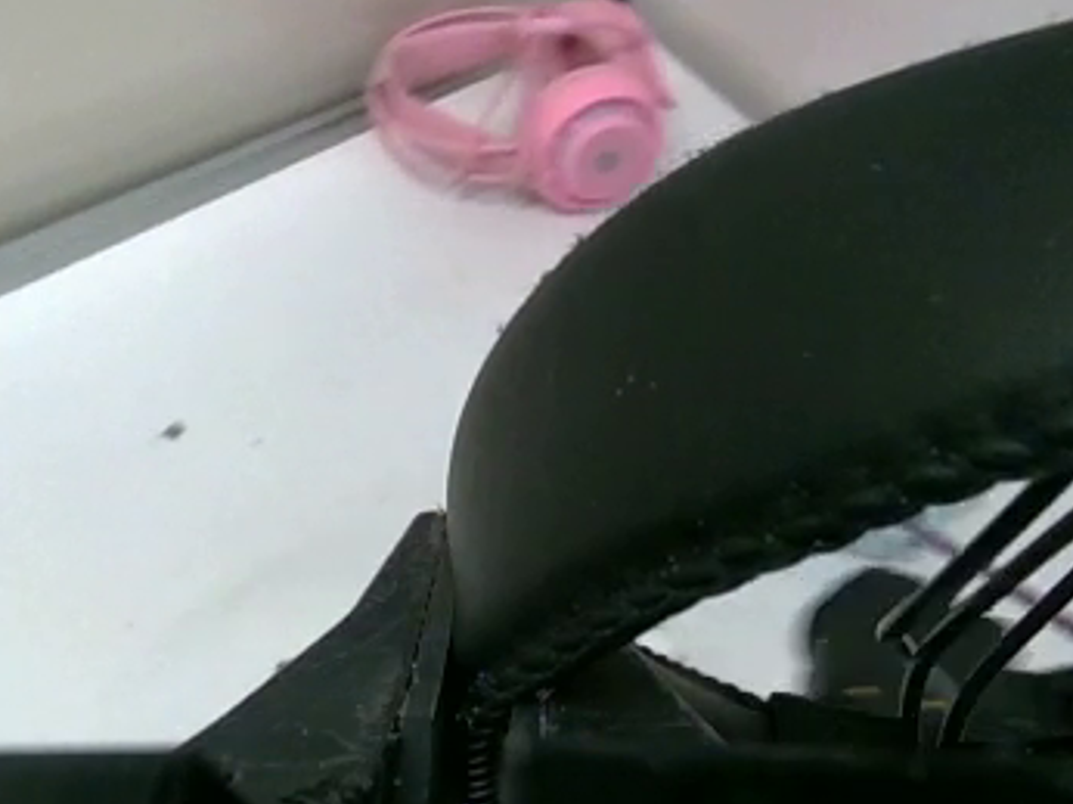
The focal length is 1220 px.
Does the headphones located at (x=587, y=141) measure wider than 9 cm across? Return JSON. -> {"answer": true}
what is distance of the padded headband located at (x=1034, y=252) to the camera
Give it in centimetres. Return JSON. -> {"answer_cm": 6.7}
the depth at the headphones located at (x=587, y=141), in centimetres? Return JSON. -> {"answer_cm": 82.5}
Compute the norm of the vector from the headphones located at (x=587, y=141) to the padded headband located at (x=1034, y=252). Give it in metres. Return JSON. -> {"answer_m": 0.778}
